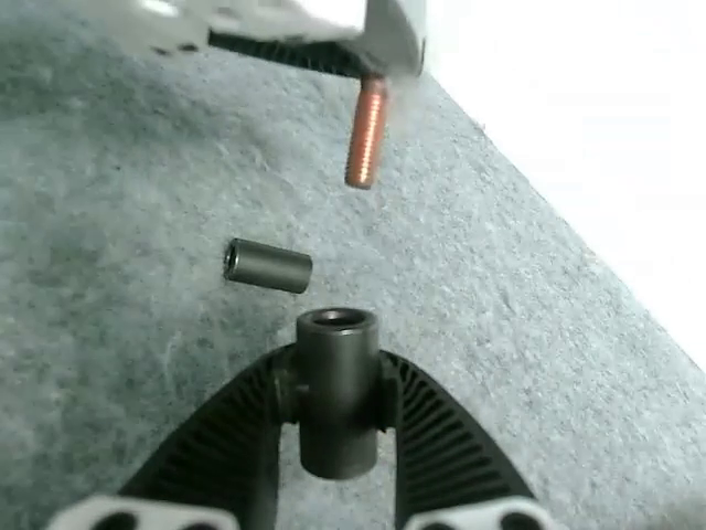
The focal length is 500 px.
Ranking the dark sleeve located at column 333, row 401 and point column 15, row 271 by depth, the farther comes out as point column 15, row 271.
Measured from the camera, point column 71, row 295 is 0.160 metres away.
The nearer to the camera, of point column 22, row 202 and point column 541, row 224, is point column 22, row 202.
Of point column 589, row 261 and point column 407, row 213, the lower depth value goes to point column 407, row 213.
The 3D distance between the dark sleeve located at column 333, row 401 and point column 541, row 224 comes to 0.318 metres.
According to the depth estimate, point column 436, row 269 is 0.275 metres from the camera.
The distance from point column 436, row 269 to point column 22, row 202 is 0.190 metres.
